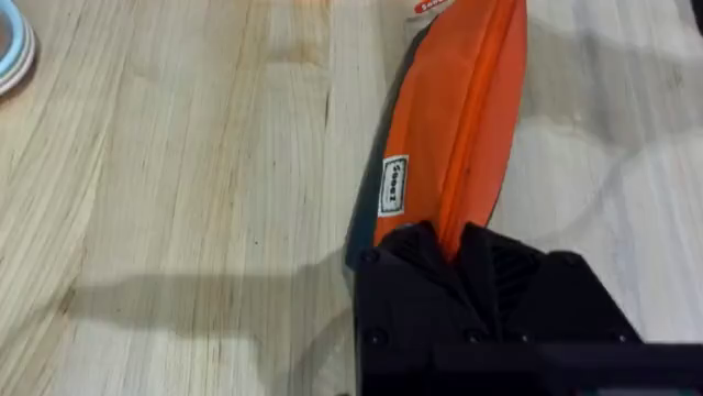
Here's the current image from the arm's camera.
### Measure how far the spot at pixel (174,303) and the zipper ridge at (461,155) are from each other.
~18.1cm

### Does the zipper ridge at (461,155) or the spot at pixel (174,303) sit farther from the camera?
The spot at pixel (174,303) is farther.

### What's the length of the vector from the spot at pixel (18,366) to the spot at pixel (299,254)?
Best guess: 15.8cm.

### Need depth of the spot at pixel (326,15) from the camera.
That's 31.3cm.

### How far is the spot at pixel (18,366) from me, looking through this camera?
20.9cm.

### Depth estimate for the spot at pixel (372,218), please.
Looks like 27.3cm.

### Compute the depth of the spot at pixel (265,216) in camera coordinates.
About 25.9cm from the camera.

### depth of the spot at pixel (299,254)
Maybe 25.7cm.

